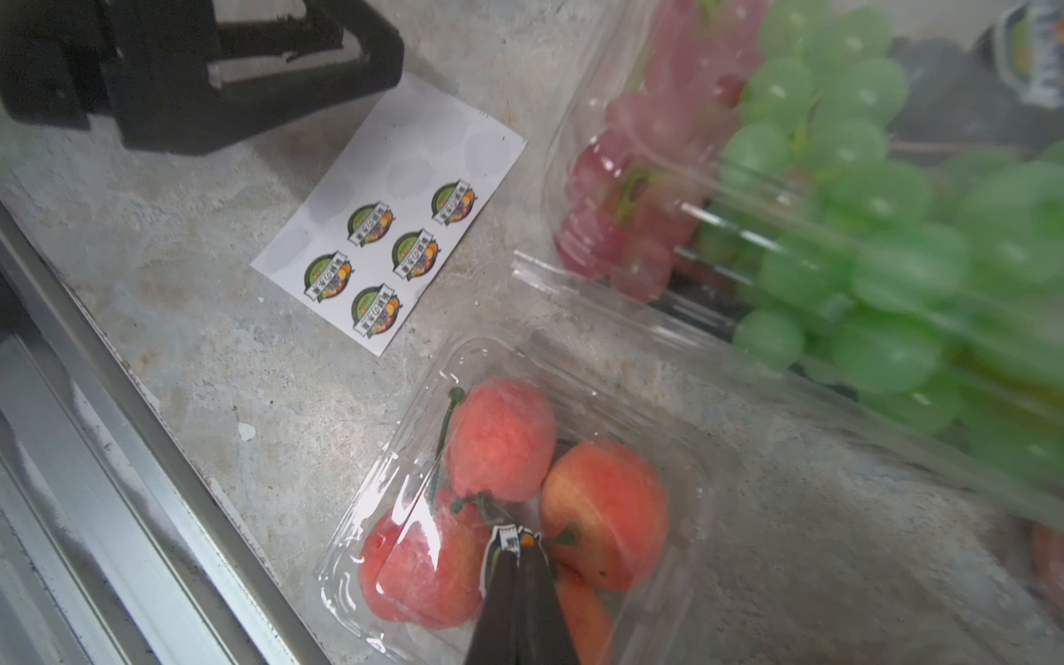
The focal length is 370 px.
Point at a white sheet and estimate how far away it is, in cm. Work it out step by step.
Location: (414, 145)
Edge pixels: (314, 312), (462, 101)
Apparent span = √((462 - 314)² + (312 - 101)²) = 258 px
True span ≈ 12.1 cm
Distance = focal length · true span / apparent span = 370 · 12.1 / 258 = 17.4 cm
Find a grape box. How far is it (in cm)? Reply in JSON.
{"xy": [863, 231], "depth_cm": 8.6}
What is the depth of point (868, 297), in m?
0.084
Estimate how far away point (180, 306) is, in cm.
17.3
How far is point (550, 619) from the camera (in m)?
0.066
